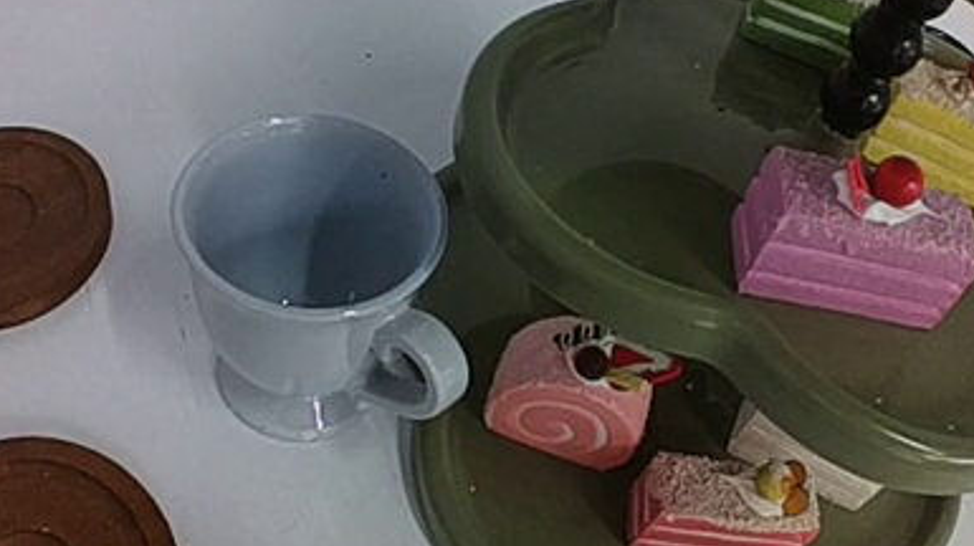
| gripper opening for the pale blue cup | 3.1 inches. |
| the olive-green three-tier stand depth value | 10.0 inches. |
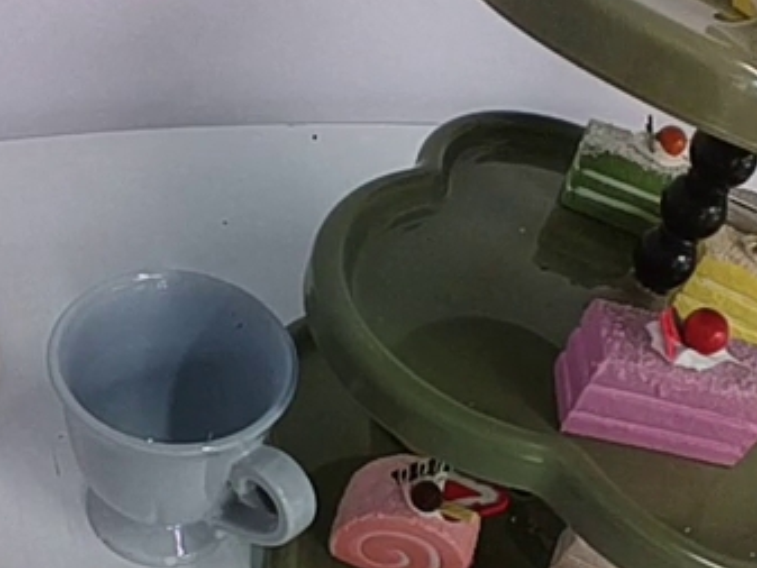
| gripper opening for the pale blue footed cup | 3.2 inches. |
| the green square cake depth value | 11.7 inches. |
